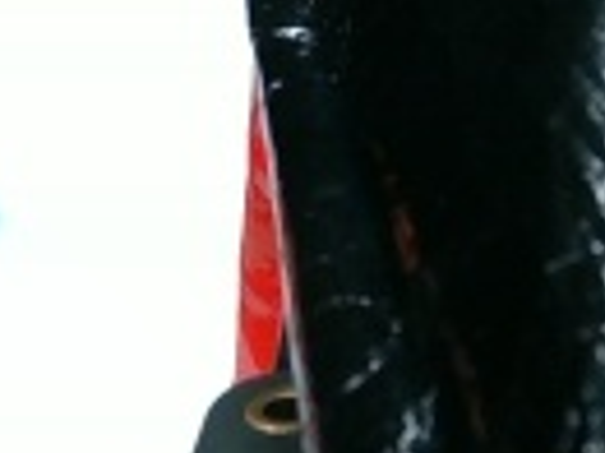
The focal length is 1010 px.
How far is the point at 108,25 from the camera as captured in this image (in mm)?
521

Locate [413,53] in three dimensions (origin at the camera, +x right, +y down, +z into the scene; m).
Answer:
(0.009, -0.014, 0.079)

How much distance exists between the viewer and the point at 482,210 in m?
0.07

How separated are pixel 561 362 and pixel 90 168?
400mm

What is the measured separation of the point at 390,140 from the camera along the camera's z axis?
76mm

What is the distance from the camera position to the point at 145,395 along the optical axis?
36.2cm

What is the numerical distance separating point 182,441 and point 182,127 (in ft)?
0.55

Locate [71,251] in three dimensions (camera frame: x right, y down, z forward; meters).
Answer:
(-0.089, 0.009, 0.409)

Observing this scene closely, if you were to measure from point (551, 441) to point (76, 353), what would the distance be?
1.088ft

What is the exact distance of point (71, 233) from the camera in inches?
16.36

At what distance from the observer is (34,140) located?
0.45 meters

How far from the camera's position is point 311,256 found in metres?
0.07

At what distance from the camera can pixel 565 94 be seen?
0.07 metres

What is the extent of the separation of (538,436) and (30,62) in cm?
46.9

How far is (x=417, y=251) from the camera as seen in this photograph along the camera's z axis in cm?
7.0

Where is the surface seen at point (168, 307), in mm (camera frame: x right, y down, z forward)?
(-49, 30, 391)
